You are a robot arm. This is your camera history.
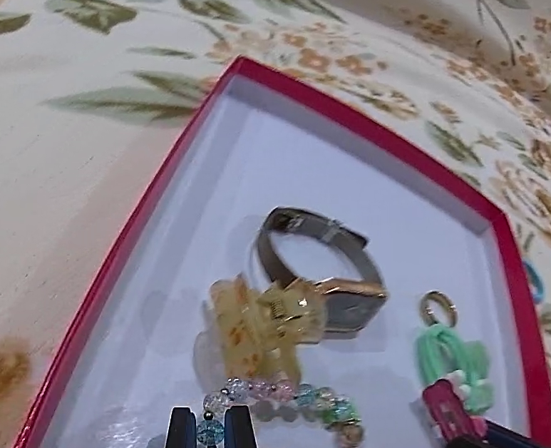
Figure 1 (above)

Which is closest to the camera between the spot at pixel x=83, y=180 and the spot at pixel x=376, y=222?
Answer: spot at pixel x=83, y=180
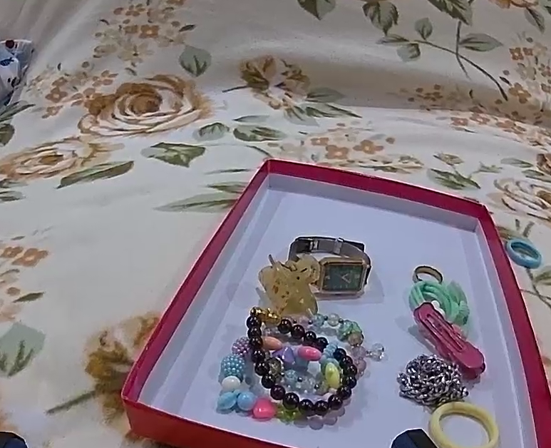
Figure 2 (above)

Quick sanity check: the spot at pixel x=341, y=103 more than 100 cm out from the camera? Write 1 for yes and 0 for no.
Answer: 0
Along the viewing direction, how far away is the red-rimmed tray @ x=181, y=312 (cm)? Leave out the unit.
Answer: 25.9
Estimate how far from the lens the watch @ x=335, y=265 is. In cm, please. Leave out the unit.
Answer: 30.1
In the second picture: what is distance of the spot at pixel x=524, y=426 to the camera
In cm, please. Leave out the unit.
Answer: 20.7
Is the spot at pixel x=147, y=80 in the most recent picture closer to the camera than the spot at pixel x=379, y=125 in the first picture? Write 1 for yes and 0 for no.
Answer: 0
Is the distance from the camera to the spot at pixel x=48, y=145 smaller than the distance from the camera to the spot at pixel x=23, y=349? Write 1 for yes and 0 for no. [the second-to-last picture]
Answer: 0
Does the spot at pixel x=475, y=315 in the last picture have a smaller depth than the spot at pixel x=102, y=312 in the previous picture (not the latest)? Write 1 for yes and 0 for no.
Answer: 0
